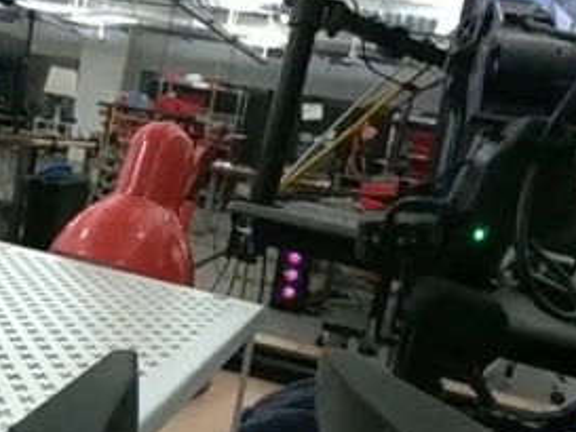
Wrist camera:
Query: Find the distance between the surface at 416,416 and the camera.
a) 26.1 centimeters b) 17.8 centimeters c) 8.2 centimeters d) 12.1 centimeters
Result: c
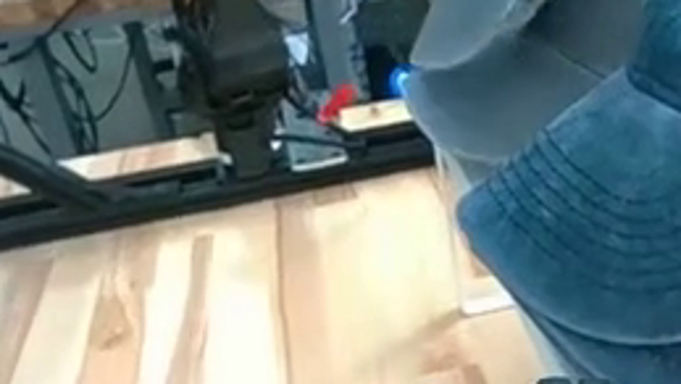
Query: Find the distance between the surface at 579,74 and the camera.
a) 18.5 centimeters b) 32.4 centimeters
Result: b
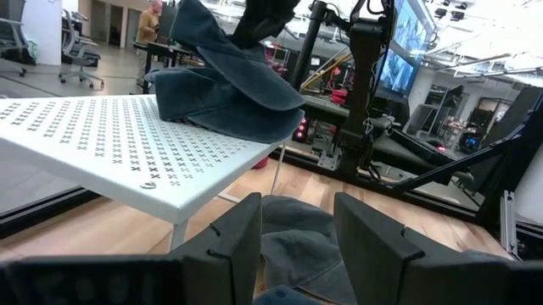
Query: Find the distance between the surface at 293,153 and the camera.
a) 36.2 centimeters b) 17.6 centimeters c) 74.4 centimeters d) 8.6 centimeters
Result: c
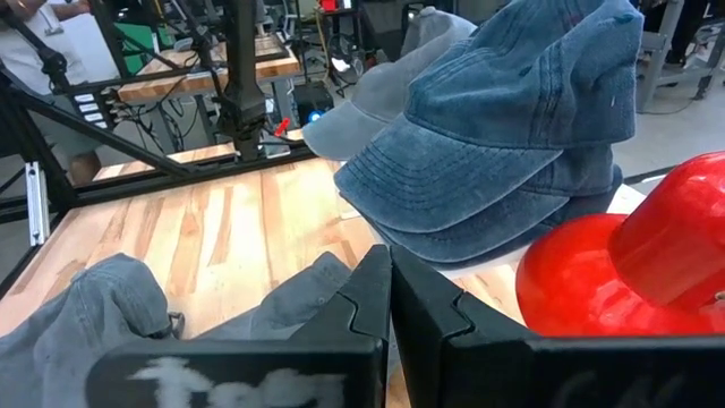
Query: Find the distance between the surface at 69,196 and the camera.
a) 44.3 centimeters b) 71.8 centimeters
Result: b
